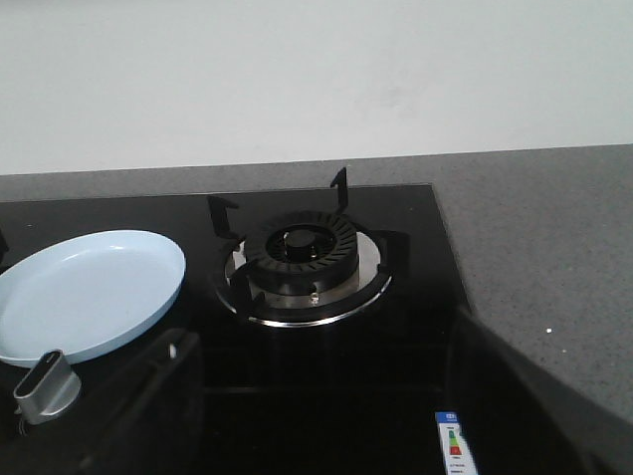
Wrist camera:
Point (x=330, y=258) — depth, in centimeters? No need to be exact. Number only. 44
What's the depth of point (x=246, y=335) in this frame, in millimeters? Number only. 415
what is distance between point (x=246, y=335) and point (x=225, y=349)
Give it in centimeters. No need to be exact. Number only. 2
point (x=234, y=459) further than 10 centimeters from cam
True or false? true
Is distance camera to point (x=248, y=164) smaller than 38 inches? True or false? true
